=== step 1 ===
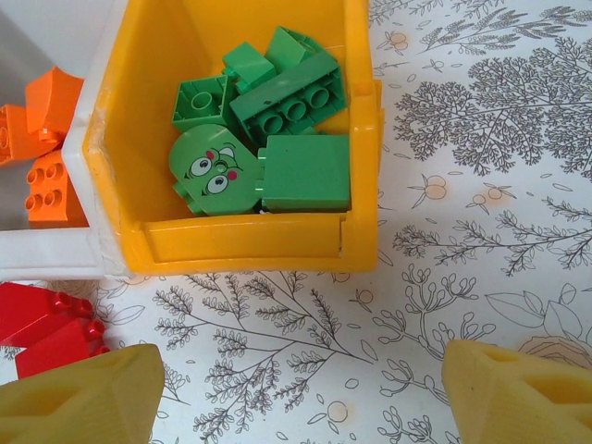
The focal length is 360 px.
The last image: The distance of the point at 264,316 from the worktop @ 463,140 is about 15.1 centimetres.
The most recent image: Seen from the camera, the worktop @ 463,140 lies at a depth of 20.9 centimetres.
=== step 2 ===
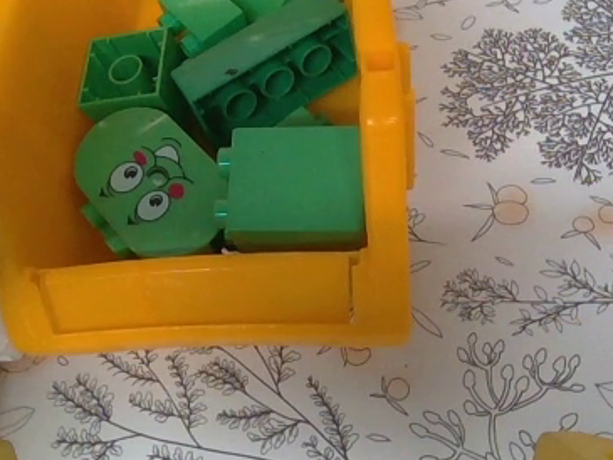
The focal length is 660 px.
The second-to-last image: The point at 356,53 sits 14.6 centimetres from the camera.
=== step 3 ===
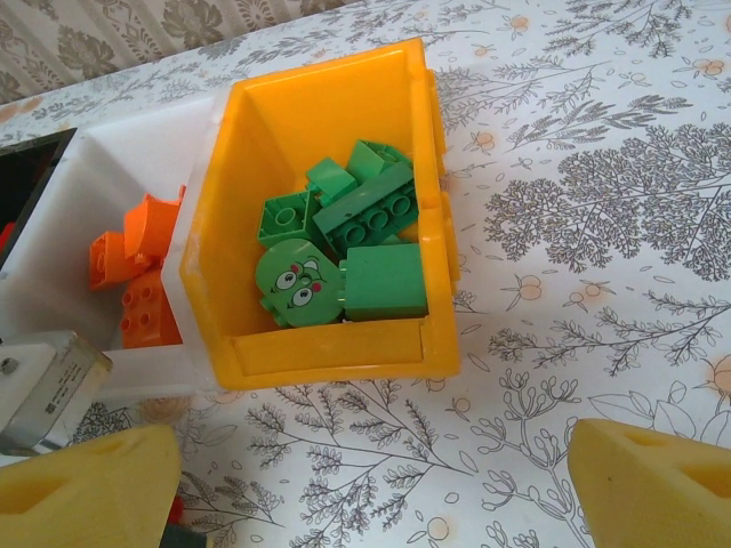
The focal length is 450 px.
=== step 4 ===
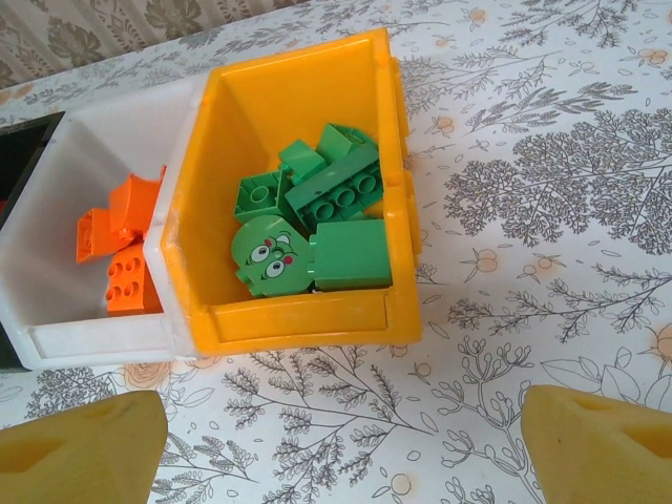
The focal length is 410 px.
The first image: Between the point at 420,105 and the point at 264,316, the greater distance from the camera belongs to the point at 420,105.
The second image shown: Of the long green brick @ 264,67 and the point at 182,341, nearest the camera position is the point at 182,341.
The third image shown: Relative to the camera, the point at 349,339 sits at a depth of 20.2 centimetres.
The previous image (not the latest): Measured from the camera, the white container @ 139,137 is 29.9 centimetres away.
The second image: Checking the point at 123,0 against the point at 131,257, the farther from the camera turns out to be the point at 123,0.
